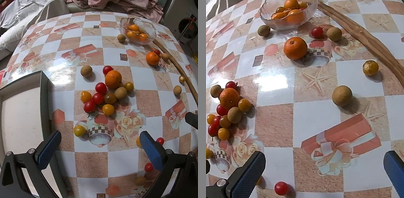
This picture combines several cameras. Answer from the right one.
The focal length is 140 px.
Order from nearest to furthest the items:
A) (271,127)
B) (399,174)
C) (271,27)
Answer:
1. (399,174)
2. (271,127)
3. (271,27)

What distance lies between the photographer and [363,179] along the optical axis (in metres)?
0.147

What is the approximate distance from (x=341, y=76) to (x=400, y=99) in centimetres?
9.4

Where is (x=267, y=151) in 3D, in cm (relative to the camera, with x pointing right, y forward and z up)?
(-5.7, 19.2, -7.5)

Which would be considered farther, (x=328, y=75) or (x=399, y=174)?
(x=328, y=75)

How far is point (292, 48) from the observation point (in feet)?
0.686

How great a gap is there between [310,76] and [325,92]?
0.122ft

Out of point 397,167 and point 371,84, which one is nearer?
point 397,167

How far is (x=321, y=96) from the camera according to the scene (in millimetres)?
200

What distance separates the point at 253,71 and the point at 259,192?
20.9cm

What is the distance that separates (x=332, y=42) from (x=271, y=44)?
12.1 cm

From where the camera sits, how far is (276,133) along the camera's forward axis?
198mm

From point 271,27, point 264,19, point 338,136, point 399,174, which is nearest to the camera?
point 399,174

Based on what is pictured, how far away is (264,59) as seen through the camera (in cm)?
25.4

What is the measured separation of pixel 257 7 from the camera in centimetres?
35.3

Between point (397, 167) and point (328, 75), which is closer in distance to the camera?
point (397, 167)

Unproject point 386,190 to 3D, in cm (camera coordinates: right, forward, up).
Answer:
(10.4, 13.1, -11.9)

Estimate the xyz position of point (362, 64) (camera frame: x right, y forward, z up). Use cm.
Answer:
(8.7, 20.1, 5.5)

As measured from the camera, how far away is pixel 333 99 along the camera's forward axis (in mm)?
180

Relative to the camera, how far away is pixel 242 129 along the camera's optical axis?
8.54 inches

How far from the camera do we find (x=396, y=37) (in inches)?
7.93

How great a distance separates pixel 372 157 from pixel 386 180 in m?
0.039

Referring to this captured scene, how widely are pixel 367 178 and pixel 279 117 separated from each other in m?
0.151
